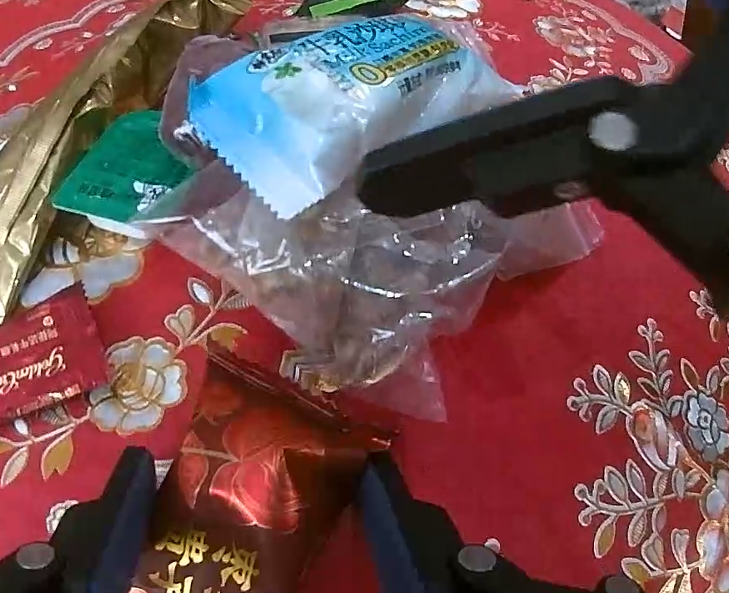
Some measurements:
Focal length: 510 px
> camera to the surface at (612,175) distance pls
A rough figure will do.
74 millimetres
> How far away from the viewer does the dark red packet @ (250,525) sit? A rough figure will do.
94 millimetres
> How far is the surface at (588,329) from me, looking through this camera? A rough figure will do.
163 millimetres
